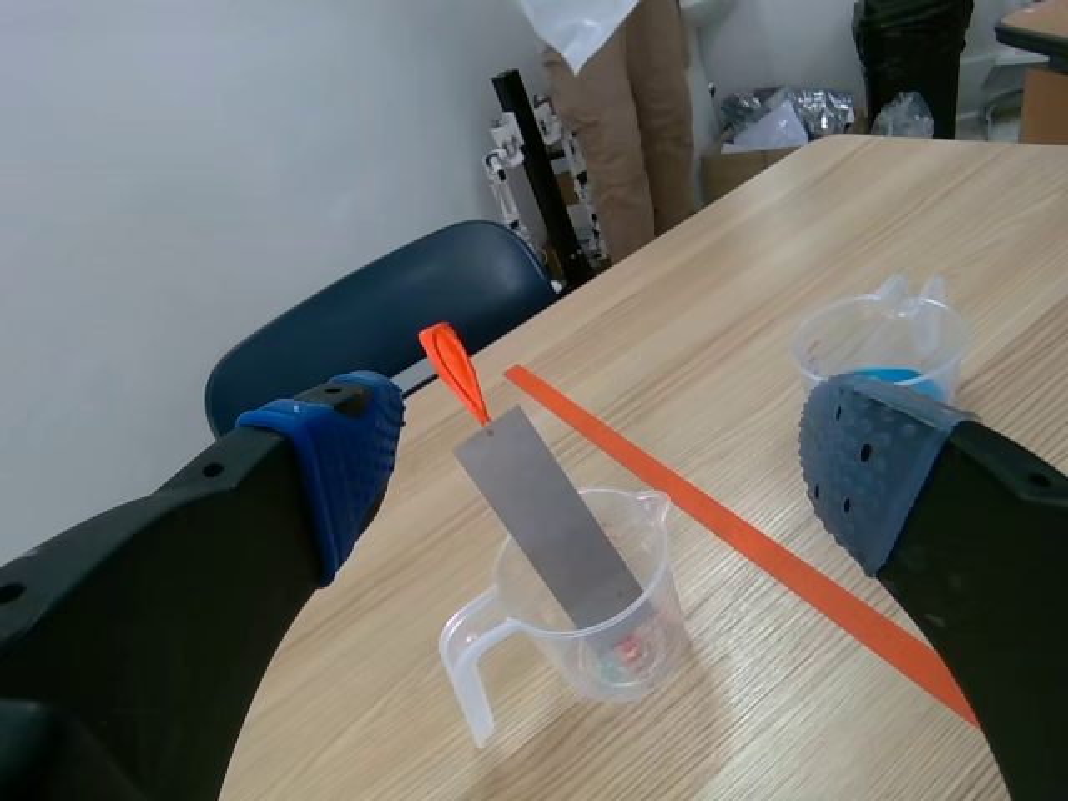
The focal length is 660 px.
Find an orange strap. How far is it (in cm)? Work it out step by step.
Position in the image: (439, 341)
Opposite edges: (432, 325), (481, 424)
Size in pixels = sqrt((481 - 432)^2 + (424 - 325)^2) = 110 px
Actual size: about 5.6 cm
Depth = focal length * actual size / size in pixels = 660 * 5.6 / 110 = 33.6 cm
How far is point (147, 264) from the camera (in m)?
1.008
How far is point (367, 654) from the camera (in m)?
0.434
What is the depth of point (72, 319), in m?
0.917
